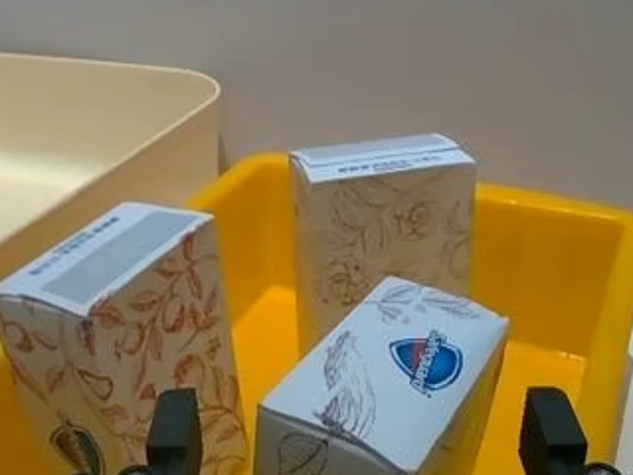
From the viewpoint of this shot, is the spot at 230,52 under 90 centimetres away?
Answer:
Yes
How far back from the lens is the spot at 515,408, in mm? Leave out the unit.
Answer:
307
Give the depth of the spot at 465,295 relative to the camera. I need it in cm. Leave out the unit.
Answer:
29.5
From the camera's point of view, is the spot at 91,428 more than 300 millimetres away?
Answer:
No
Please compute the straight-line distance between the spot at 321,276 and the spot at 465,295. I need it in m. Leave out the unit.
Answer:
0.059
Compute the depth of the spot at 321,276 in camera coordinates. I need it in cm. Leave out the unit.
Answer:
27.7
